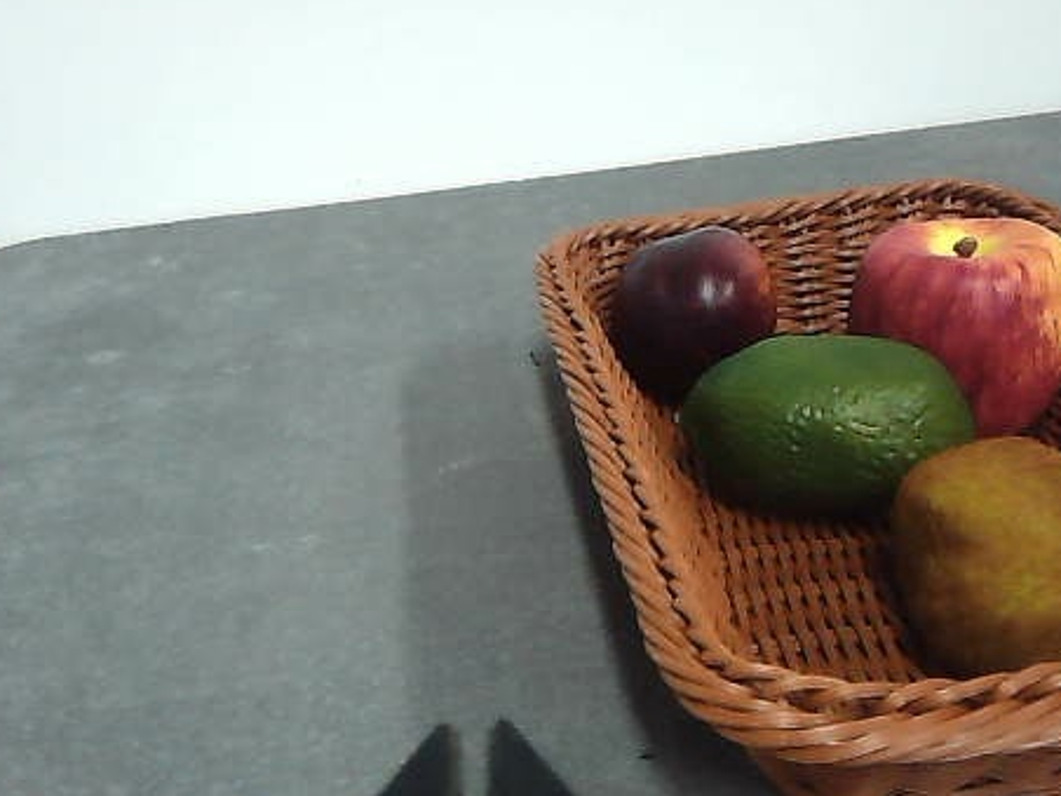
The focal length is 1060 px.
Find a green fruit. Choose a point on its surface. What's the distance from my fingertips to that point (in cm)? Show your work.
Where the fingertips would meet: pixel (483, 755), depth ~ 12.3 cm
Green fruit: pixel (825, 421), depth ~ 30.5 cm
Ahead = object depth - fingertip depth = 30.5 - 12.3 = 18.2 cm
Right of the fingertips ~ 9.9 cm
Down from the fingertips ~ -5.2 cm
Distance = sqrt(ahead**2 + right**2 + down**2) = sqrt(18.2**2 + 9.9**2 + (-5.2)**2) = 21.4 cm
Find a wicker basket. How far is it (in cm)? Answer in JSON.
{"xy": [811, 639], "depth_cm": 28.9}
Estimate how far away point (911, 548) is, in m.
0.27
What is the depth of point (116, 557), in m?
0.38
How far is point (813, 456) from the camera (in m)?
0.31
